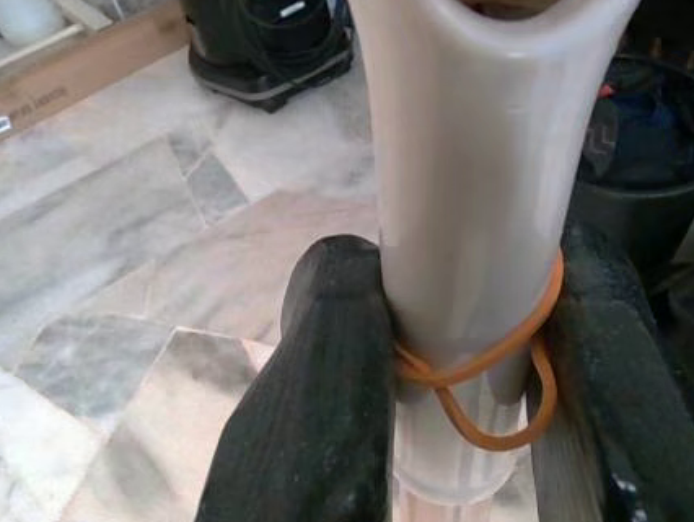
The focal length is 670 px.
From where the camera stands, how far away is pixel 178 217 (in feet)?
3.937

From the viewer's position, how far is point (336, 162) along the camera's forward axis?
1.226m

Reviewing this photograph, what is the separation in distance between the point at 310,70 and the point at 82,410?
0.721 m

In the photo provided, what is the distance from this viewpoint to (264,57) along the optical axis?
4.018 feet

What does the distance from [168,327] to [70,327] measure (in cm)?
16.0

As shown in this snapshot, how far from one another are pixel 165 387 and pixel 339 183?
451mm

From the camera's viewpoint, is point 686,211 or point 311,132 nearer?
point 686,211

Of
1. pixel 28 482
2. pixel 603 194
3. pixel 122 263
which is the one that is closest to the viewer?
pixel 603 194

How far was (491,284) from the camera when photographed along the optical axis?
0.069 metres

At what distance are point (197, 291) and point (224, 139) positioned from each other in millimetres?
359

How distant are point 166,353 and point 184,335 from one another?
1.45 inches

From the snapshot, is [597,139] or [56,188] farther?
[56,188]

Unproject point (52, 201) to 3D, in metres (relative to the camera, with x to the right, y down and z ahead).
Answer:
(-0.540, -0.111, 1.274)

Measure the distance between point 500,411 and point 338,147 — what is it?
118.9cm

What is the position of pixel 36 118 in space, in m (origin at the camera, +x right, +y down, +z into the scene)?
(-0.639, -0.297, 1.423)

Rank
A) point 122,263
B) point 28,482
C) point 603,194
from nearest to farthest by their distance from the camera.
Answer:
point 603,194
point 28,482
point 122,263

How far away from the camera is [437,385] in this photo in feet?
0.242

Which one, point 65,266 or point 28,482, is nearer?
point 28,482

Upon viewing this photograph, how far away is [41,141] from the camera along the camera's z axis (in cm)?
139.0

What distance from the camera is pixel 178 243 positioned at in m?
1.161

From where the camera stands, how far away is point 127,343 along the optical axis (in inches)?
41.36

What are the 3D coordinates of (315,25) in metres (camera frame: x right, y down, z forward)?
(-0.059, -0.445, 1.247)

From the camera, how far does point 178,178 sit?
4.147 feet
